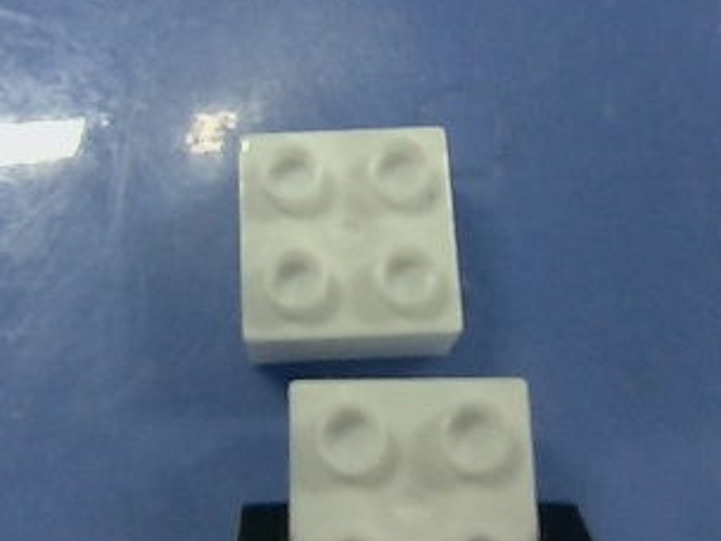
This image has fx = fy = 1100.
Prompt: What distance is the free block seen at column 349, row 245 from the camera at?
A) 89 mm
B) 517 mm
C) 288 mm
D) 160 mm
Response: D

Prompt: Tell me which of point column 646, row 392 and the held block seen at column 413, row 508 is more distant from the lens.
A) point column 646, row 392
B) the held block seen at column 413, row 508
Response: A

Prompt: Find the distance between point column 667, row 266 and the camera.
A) 87 mm
B) 41 mm
C) 19 mm
D) 183 mm
Response: D

Prompt: Point column 627, row 304 — depth?
A) 322 mm
B) 181 mm
C) 102 mm
Response: B

Prompt: What distance separates point column 195, row 240 from the camera?
A) 365 mm
B) 181 mm
C) 1489 mm
D) 737 mm
Response: B

Prompt: camera to point column 122, row 447 distance pls
A) 31 mm
B) 97 mm
C) 55 mm
D) 172 mm
Response: D

